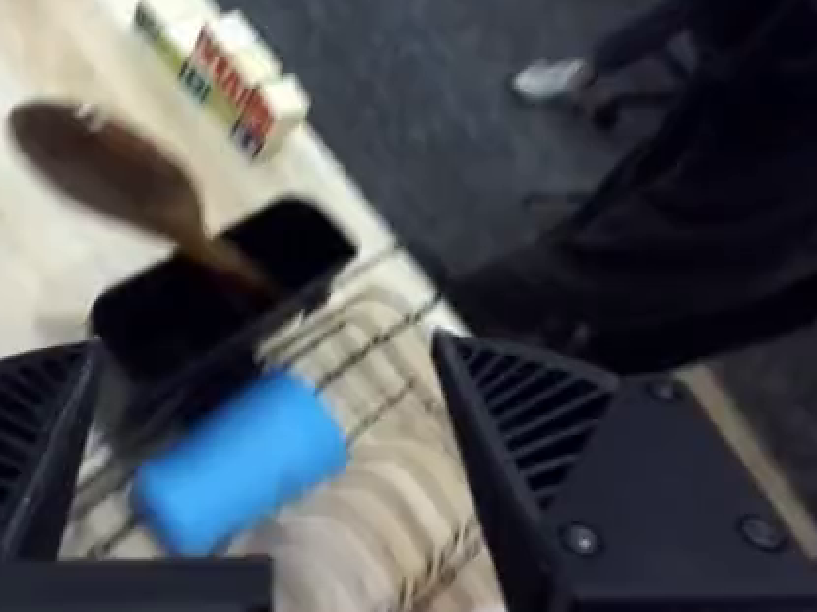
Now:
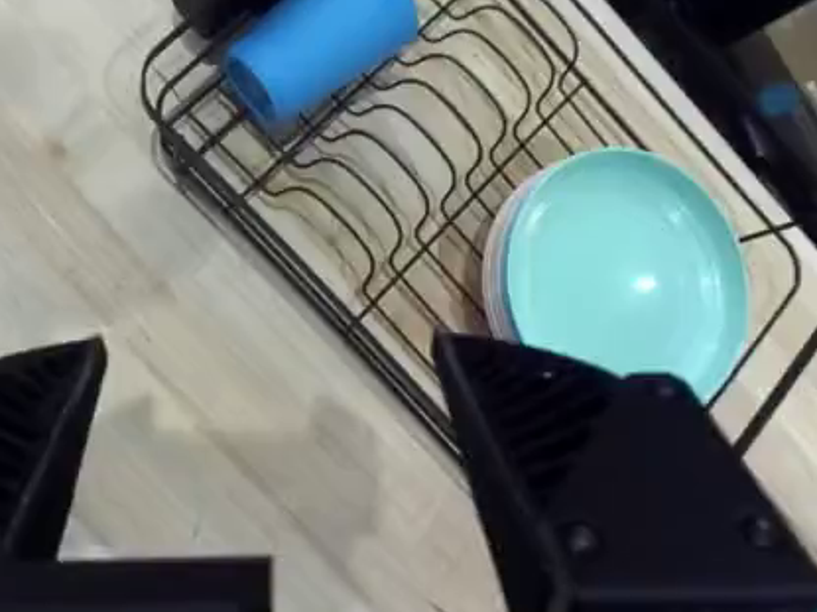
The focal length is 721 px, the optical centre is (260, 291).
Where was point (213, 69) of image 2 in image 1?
[115, 465]
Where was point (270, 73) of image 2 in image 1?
[174, 511]
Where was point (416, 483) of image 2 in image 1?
out of view
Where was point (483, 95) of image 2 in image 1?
[406, 516]
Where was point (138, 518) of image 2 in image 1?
out of view
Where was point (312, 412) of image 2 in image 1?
out of view
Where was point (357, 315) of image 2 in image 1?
out of view
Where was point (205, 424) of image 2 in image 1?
out of view
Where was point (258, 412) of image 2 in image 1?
out of view
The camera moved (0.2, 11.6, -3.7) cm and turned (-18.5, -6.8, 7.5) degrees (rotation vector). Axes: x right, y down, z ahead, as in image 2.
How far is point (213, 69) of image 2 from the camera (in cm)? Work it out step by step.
Match in image 1: (115, 465)
Lens distortion: small
Corrected for the turn = (115, 465) rotated by (18.5, 6.8, -7.5) degrees = (213, 239)
Disparity in y = 239 - 69 = 170 px
Pixels from centre = 239 - 291 = -52 px
Depth = (focal length * move down - pixels from centre * move ahead) / disparity = (721 * 11.6 - (-52) * (-3.7)) / 170 = (8363.6 - 192.4) / 170 = 8171.2 / 170 = 48.1 cm
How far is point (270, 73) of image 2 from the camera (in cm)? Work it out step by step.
Match in image 1: (174, 511)
Lens distortion: small
Corrected for the turn = (174, 511) rotated by (18.5, 6.8, -7.5) degrees = (275, 275)
Disparity in y = 275 - 73 = 202 px
Pixels from centre = 275 - 291 = -16 px
Depth = (focal length * move down - pixels from centre * move ahead) / disparity = (721 * 11.6 - (-16) * (-3.7)) / 202 = (8363.6 - 59.2) / 202 = 8304.4 / 202 = 41.1 cm
